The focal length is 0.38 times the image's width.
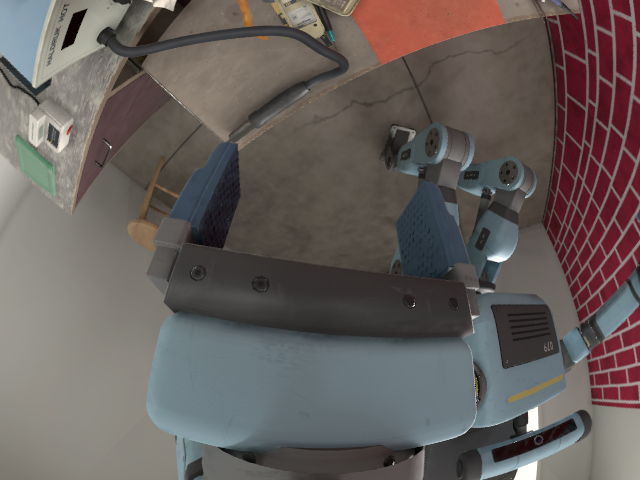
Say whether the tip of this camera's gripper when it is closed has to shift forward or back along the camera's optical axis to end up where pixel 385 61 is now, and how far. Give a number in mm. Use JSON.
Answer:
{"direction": "forward", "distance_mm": 167}

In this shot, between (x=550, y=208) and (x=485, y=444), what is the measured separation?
1.69m

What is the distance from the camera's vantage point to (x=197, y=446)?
93 mm

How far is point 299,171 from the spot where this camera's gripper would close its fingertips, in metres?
1.24

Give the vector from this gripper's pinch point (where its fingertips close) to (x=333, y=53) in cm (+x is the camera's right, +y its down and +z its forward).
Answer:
(1.3, -20.1, 11.4)

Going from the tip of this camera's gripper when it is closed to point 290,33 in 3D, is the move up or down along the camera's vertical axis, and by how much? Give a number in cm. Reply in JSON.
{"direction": "up", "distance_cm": 20.6}

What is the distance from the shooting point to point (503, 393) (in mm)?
324

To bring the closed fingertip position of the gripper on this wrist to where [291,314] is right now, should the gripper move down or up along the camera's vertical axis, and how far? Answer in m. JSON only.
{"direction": "down", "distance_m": 0.047}

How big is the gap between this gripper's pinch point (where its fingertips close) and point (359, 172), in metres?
1.23

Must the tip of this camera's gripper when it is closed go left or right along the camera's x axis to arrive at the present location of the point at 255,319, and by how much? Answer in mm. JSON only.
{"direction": "left", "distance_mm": 20}

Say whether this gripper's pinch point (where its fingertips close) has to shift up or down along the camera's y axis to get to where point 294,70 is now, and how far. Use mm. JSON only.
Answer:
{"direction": "up", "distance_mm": 235}

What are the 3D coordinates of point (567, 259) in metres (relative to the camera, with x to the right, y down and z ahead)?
(1.740, 0.137, 1.097)

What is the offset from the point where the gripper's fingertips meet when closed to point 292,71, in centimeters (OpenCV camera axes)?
(-4.7, -23.5, 19.2)

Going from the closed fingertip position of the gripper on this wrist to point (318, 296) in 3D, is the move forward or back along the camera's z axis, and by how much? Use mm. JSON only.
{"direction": "back", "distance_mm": 64}

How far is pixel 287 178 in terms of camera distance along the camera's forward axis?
53.40 inches

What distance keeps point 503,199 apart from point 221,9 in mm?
971

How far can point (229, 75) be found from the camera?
1.053 feet

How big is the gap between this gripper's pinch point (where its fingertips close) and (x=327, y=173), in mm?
1233

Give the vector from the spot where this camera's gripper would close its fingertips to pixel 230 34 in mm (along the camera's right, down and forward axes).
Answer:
(-107, -207, 71)

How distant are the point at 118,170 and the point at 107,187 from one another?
6.37 inches
